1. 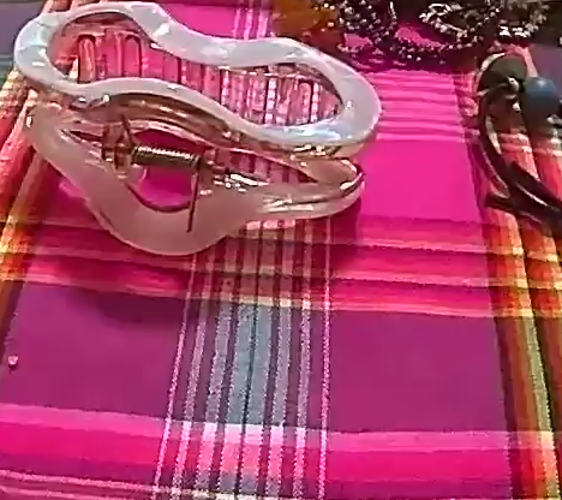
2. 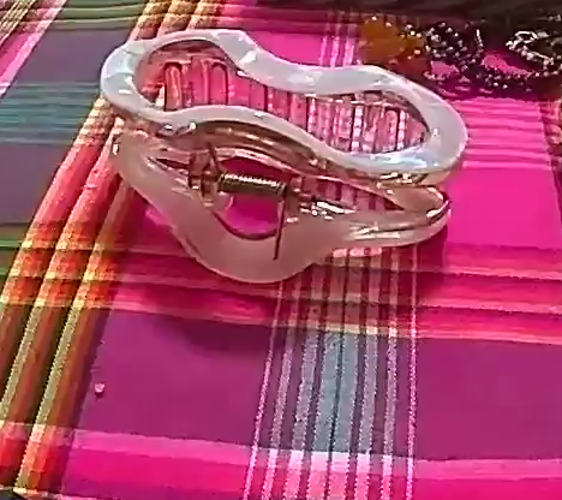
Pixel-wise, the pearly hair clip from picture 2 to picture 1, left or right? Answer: left
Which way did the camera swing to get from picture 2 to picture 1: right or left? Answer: right
